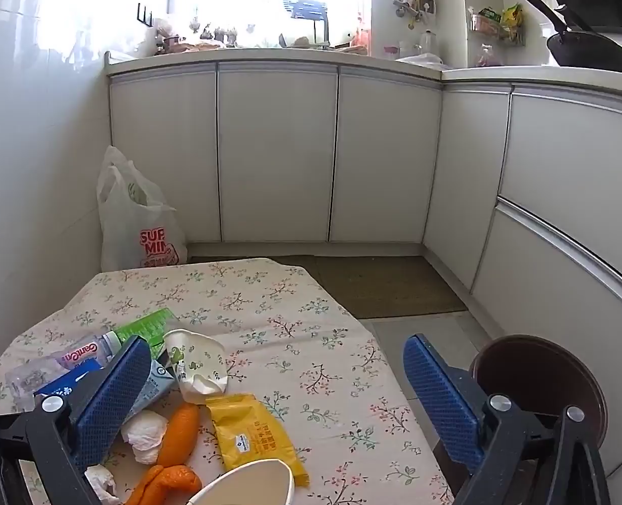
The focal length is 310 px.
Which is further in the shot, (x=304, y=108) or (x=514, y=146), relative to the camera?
(x=304, y=108)

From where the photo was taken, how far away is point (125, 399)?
3.12 inches

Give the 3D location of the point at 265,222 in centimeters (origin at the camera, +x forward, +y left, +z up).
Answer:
(112.4, 16.4, 11.0)

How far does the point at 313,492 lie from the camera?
23.6 cm

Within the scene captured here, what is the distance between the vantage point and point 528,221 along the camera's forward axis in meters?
0.65

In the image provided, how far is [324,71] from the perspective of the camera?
0.91 meters

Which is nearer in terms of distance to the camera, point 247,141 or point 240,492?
point 240,492

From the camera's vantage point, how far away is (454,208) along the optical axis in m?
1.00

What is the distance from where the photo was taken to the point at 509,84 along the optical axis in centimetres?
63.2

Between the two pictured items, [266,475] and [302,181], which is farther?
[302,181]

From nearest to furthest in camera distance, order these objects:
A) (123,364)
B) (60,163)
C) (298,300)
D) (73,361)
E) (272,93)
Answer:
(123,364) < (73,361) < (298,300) < (60,163) < (272,93)

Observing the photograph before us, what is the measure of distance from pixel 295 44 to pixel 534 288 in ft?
4.33

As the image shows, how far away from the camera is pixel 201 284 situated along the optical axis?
558 mm

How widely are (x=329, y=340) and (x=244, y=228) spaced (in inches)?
29.85

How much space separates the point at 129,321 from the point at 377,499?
0.44 meters

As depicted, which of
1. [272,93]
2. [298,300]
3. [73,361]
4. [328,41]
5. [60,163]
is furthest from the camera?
[328,41]

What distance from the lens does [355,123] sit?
1.00 meters

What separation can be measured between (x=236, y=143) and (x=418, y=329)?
83.3 centimetres

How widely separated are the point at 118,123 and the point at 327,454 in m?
1.12

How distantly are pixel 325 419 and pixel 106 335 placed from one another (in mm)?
306

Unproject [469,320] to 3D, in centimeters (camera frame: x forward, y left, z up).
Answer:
(92.3, -53.1, -22.2)

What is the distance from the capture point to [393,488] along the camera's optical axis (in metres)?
0.24

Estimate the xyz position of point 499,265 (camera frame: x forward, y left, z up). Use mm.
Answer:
(767, -537, -36)
